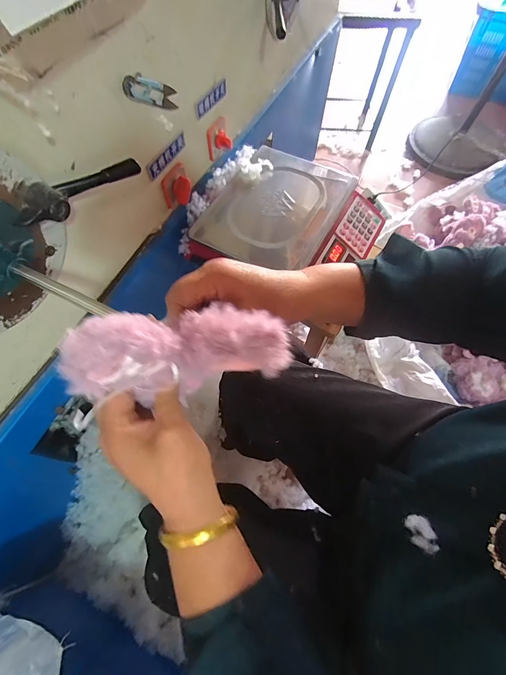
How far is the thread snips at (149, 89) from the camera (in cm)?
45.8
